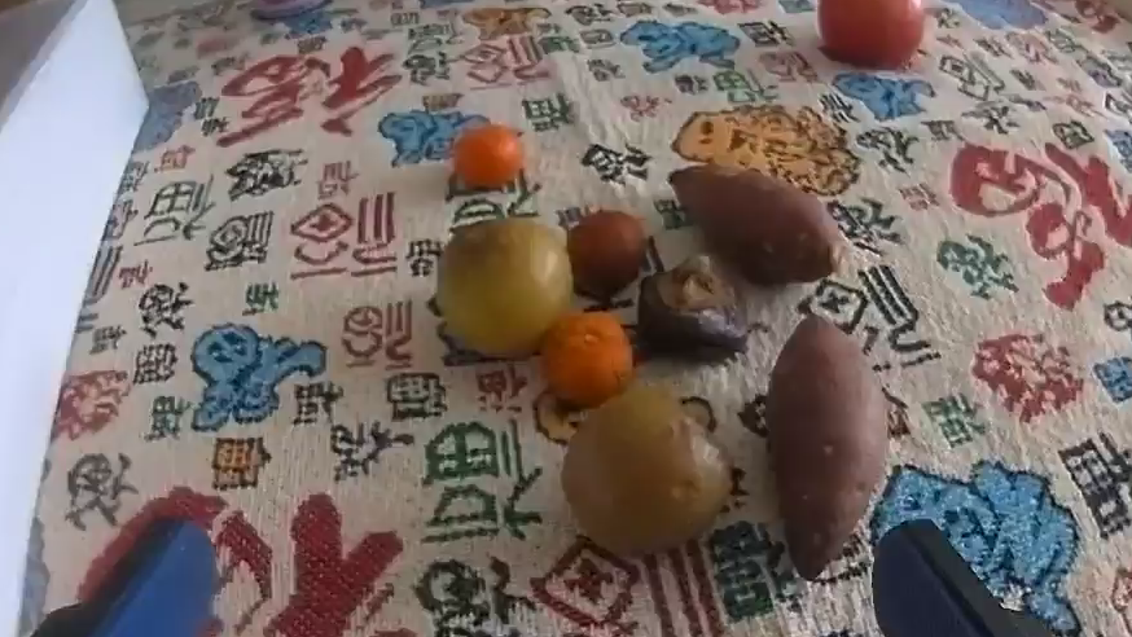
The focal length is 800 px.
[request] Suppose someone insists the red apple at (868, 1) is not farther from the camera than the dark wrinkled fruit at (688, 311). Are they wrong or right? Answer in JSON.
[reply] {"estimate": "wrong"}
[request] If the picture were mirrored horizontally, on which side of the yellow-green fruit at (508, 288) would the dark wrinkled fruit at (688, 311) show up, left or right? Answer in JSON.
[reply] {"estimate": "left"}
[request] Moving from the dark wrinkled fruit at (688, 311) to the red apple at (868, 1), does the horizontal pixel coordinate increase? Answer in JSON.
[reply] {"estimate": "yes"}
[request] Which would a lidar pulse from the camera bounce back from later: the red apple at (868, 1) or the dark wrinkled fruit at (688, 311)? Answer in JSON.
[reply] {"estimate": "the red apple"}
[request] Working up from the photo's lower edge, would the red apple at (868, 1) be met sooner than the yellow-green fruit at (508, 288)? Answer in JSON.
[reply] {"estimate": "no"}
